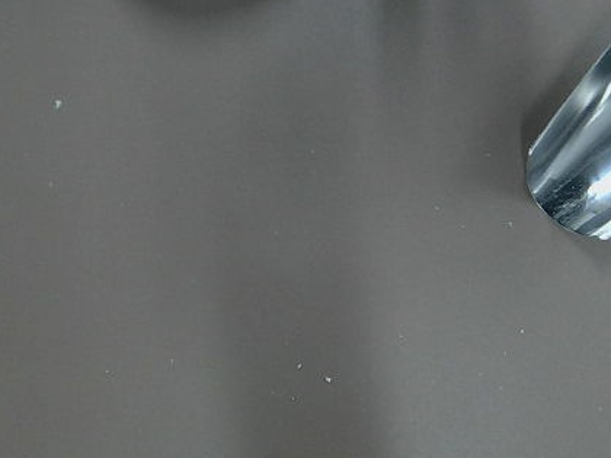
The camera sees the point at [248, 412] at a depth of 41.8 cm.
The point at [44, 10] has a depth from the camera of 44.5 cm.
The point at [464, 420] and the point at [44, 10] sit about 37.4 cm from each other.
From the lens, the point at [143, 358] is about 42.9 cm away.
